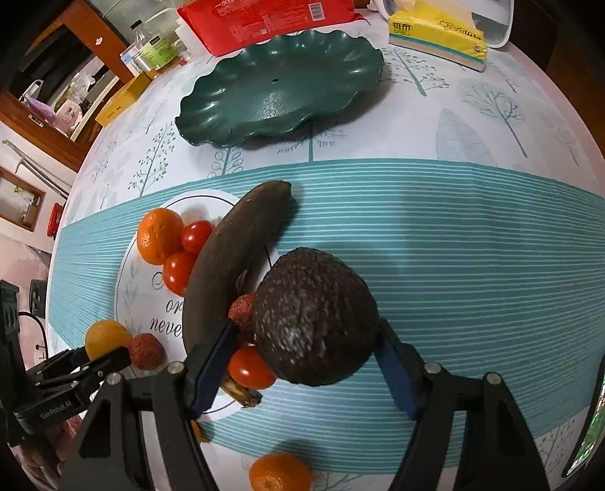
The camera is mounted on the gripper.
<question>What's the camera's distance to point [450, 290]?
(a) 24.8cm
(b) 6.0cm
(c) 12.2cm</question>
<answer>c</answer>
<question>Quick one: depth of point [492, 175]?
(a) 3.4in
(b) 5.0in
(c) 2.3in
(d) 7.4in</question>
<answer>b</answer>
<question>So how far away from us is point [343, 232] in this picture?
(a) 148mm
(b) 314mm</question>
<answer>a</answer>
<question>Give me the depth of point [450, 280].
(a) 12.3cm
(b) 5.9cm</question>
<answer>a</answer>
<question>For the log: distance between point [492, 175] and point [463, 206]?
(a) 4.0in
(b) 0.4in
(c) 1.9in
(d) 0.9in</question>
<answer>c</answer>
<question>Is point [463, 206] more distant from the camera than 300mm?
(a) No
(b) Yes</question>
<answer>a</answer>
